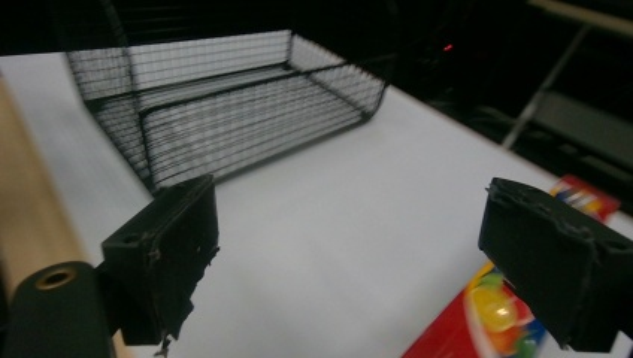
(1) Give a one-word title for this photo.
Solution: Workspace
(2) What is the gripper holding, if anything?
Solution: Nothing; its jaws are open.
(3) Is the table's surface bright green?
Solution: No, it's white.
(4) Work out how far point 153,228 is from the camera's viewpoint. Measure in centimeters.
Solution: 6.3cm.
